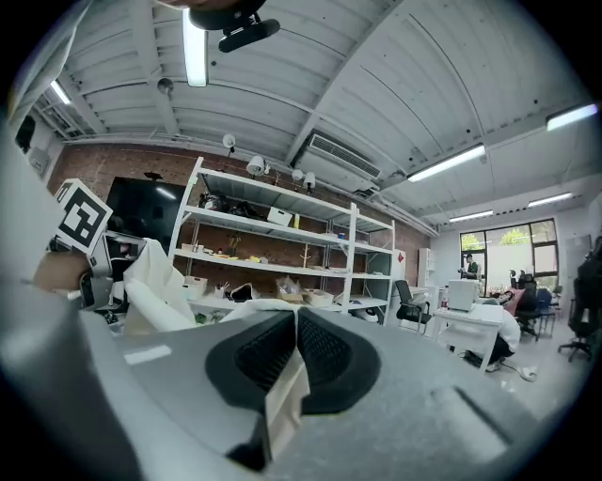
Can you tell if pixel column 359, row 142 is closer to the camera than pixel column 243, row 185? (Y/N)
N
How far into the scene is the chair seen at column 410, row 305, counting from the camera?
1.66 m
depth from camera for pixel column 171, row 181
1.52 m
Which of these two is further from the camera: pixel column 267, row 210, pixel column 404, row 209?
Pixel column 404, row 209
